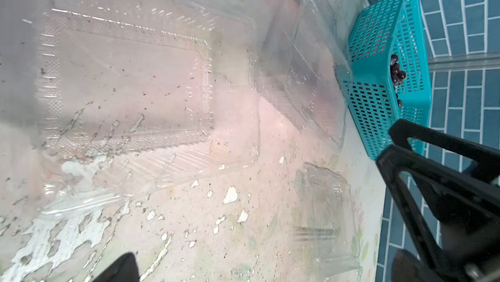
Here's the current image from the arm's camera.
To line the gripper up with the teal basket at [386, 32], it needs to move 21 centimeters to the right.
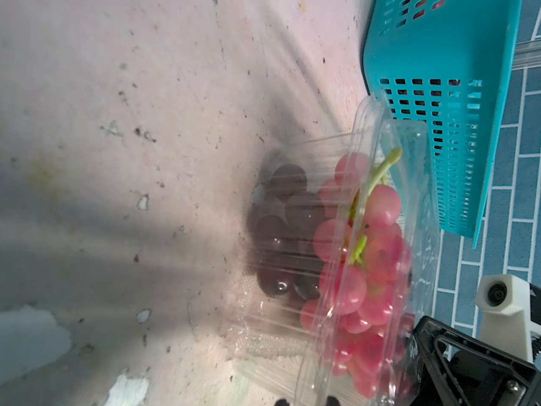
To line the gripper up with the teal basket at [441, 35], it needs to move 9 centimeters to the right.
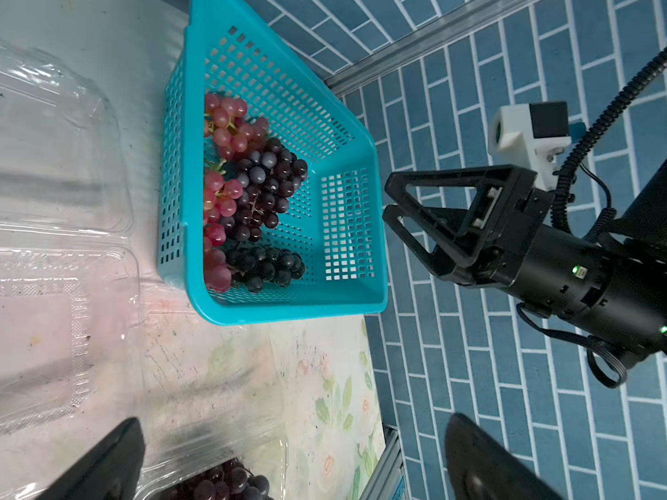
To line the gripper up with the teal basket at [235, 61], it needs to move 6 centimeters to the left.
